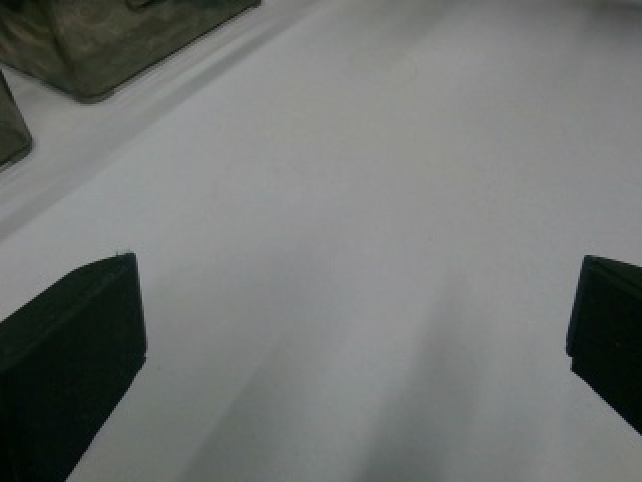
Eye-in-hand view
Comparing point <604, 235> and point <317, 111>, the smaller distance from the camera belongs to point <604, 235>.
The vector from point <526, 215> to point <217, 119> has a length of 148 mm.
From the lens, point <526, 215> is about 189 mm away.
